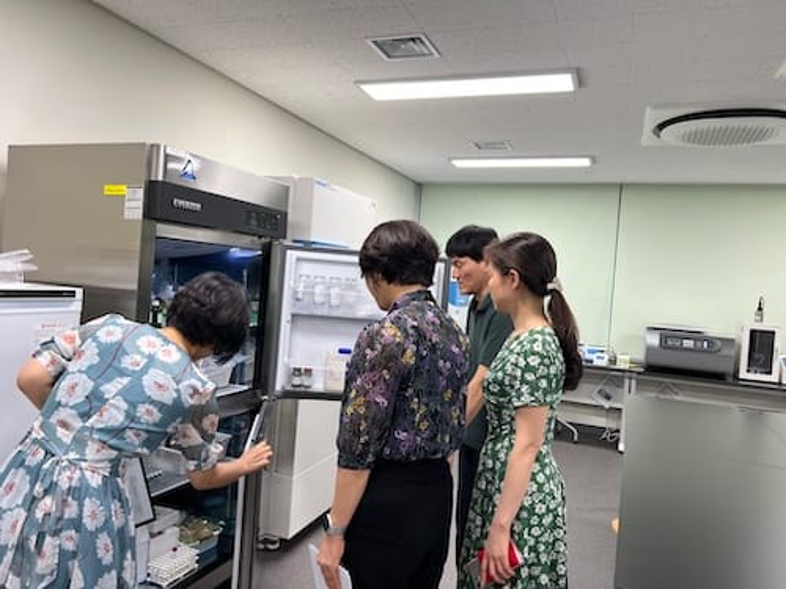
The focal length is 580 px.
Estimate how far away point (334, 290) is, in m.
2.447
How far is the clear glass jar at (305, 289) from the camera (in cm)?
242.0
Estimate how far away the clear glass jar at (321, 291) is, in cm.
243.2
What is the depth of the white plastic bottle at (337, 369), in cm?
243.3
